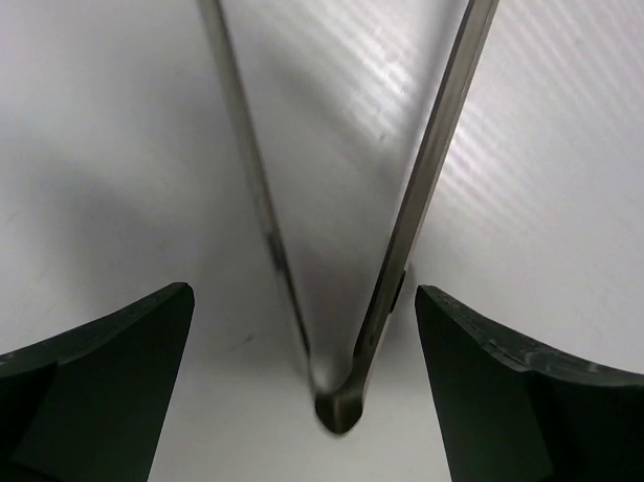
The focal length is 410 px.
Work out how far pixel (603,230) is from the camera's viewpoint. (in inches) ~6.2 inches
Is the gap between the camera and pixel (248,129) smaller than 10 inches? Yes
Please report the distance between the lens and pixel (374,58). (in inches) ~5.3 inches
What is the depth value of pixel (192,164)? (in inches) ~5.7 inches
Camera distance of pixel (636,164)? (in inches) ~5.9 inches
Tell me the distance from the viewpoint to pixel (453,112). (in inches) ~5.6 inches
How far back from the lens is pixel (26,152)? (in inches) ~5.6 inches
